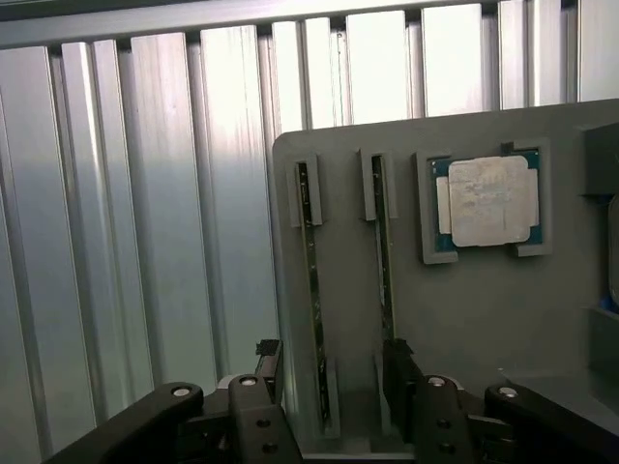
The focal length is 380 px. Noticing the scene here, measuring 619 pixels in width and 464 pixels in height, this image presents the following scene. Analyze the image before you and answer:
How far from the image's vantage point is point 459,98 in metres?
0.20

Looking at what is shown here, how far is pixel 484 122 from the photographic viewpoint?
0.20 m

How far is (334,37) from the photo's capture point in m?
0.21

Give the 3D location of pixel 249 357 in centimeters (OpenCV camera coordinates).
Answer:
(-3.5, 7.2, 22.6)

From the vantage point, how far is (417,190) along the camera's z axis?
0.20 m

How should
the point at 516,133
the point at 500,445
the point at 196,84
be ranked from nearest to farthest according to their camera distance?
1. the point at 500,445
2. the point at 516,133
3. the point at 196,84

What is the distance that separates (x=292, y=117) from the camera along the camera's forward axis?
212mm

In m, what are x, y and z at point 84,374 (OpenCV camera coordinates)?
(-0.138, 0.085, 0.232)

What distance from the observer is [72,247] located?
0.739 ft

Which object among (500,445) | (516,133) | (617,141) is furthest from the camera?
(516,133)

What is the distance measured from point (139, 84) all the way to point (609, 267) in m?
0.27

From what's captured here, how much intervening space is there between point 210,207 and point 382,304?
0.11 m

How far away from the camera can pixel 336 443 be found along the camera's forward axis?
214mm

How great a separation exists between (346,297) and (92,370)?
16.4 cm

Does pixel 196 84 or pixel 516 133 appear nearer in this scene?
pixel 516 133

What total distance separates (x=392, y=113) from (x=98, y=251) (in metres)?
0.19

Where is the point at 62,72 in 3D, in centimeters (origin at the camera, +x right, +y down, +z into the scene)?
(-14.4, -9.6, 21.9)

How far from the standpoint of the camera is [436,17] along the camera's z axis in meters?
0.20

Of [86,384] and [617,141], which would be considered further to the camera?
[86,384]

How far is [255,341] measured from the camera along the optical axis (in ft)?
0.74

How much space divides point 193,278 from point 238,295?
0.03 meters

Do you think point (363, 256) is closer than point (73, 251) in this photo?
Yes
